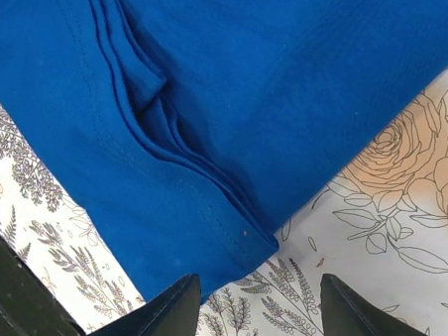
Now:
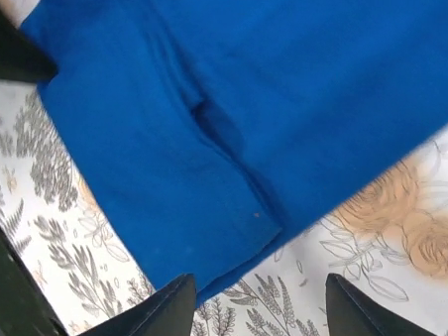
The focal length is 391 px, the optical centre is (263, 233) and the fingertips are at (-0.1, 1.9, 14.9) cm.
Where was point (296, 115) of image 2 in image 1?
[272, 58]
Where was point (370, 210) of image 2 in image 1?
[388, 164]
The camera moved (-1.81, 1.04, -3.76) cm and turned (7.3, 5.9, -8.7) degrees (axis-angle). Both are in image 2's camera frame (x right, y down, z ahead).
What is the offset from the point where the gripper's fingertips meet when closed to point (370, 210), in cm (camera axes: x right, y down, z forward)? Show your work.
Match in image 1: (388, 164)
Lens distortion: small
Without the rotation = (388, 164) rotated by (-7.3, -5.9, 8.7) degrees = (349, 231)
Disparity in x = 349 - 370 = -21 px
Pixels from centre = 349 - 263 = 86 px
Depth = (focal length × move right - pixels from centre × move ahead) / disparity = (391 × (-1.81) - 86 × (-3.76)) / (-21) = (-707.71 - (-323.36)) / (-21) = -384.35 / (-21) = 18.3 cm
Right of the camera = (x - centre x) × depth / focal length = (370 - 263) × 18.3 / 391 = 5.0 cm
Down from the camera = (y - centre y) × depth / focal length = (210 - 233) × 18.3 / 391 = -1.1 cm
Offset = (right, down, depth) - fingertips = (5.0, -1.1, 18.3) - (-0.1, 1.9, 14.9) = (5.1, -3.0, 3.4) cm
Is that point where the fingertips would close? no
